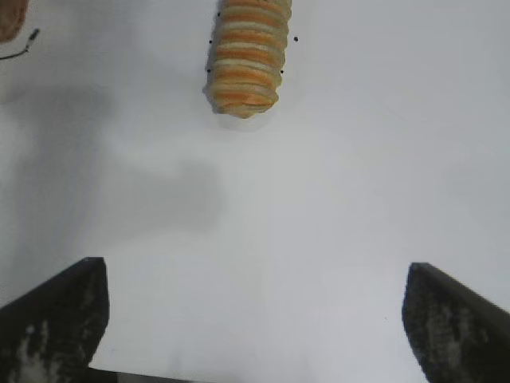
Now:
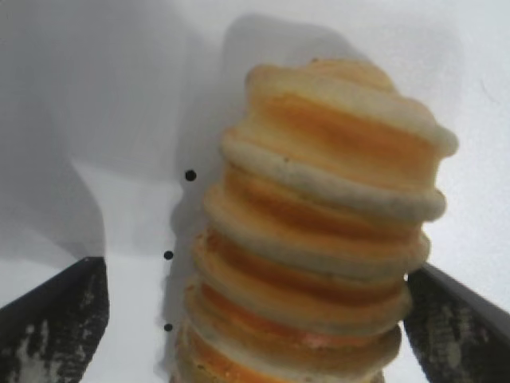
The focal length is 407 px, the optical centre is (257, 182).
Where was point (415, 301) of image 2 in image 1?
on the gripper
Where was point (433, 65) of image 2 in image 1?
out of view
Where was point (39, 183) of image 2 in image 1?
[144, 21]
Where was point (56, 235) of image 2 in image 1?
[149, 44]
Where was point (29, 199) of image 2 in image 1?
[140, 28]
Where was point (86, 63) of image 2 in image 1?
out of view
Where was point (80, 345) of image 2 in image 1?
on the gripper
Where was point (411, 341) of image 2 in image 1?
on the gripper
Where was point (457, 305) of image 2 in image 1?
on the gripper
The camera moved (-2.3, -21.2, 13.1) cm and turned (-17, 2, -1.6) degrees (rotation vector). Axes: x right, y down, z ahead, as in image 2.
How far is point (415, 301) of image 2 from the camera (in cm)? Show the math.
Match in image 1: it moves with the camera, so can't triangulate
Depth by eye ≈ 11.5 cm
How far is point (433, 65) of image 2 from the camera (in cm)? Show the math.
Match in image 1: out of view, so can't triangulate
Depth by eye ≈ 12.2 cm
